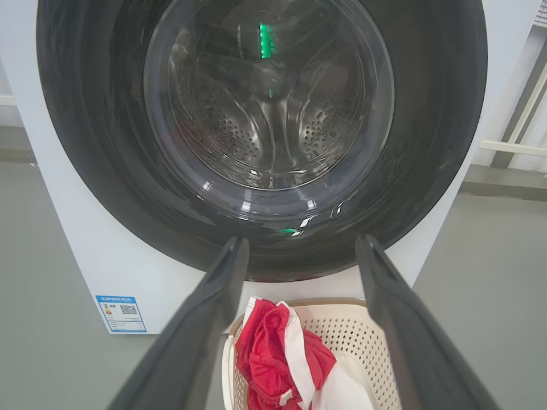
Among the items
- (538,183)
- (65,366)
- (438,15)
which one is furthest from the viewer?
(538,183)

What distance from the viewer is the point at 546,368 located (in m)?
0.524

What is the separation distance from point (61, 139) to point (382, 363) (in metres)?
0.576

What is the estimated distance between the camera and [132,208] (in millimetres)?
369

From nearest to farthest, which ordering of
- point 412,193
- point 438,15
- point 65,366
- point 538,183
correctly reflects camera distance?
point 438,15, point 412,193, point 65,366, point 538,183

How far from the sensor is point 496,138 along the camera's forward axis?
1288 mm

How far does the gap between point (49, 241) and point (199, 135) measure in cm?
69.7

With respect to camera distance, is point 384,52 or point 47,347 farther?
point 47,347

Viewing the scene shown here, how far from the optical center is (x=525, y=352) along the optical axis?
556 millimetres

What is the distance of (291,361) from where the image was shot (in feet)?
1.340

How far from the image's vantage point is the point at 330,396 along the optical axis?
0.435 m

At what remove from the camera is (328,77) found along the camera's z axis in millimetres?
331

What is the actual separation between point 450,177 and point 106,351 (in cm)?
67.2

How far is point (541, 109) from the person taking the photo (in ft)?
3.821

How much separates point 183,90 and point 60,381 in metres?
0.552

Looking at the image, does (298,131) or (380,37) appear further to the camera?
(298,131)

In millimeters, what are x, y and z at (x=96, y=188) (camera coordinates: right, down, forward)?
(-215, -20, 354)

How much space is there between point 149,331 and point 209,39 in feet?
1.752

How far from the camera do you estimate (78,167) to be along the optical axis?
0.339 metres

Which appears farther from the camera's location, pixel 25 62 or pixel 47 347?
pixel 47 347

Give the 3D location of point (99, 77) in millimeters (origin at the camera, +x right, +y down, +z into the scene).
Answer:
(-180, -133, 295)

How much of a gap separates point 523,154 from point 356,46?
1.593 metres

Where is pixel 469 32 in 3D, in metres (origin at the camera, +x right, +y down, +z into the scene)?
(0.192, -0.171, 0.244)
